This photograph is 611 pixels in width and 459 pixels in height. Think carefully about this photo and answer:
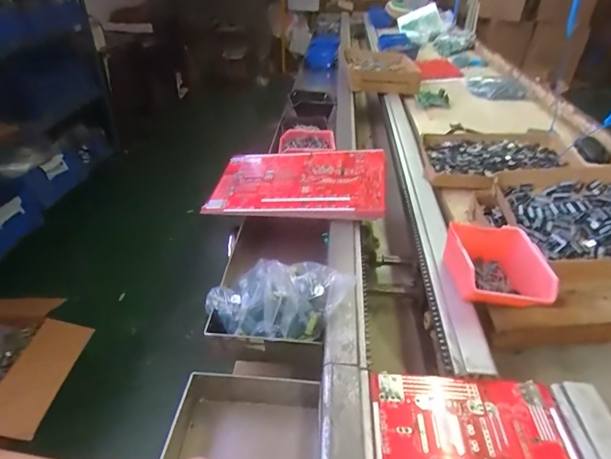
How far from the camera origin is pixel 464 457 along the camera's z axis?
397 mm

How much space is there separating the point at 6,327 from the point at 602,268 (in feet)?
4.796

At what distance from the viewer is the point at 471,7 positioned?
7.752 ft

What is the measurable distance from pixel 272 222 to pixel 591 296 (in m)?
0.506

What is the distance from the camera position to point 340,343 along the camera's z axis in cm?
49.3

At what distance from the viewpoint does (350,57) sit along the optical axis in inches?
52.53

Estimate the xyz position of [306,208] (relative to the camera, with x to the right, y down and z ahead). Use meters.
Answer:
(0.002, -0.037, 0.703)

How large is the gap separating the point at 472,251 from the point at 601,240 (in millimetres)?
192

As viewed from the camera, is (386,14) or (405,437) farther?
(386,14)

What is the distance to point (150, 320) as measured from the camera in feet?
4.932

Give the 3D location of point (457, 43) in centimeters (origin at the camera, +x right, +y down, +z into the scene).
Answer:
(61.6, -75.3, 165.0)

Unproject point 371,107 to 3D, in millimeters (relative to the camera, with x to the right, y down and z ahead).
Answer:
(238, -440, 1475)

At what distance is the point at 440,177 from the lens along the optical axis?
0.815 m

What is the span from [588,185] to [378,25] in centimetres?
173.1

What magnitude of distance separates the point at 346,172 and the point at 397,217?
0.340 meters

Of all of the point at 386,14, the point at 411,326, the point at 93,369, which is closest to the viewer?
the point at 411,326

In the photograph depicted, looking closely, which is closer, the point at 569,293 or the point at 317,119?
the point at 569,293

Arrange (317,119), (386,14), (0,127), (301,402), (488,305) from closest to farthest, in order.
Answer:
(301,402) → (488,305) → (317,119) → (0,127) → (386,14)

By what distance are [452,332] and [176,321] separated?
1207mm

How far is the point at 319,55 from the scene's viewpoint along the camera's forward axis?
1.532 metres

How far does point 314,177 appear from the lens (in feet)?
2.495

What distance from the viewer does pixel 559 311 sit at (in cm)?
56.8

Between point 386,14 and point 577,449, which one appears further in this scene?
point 386,14
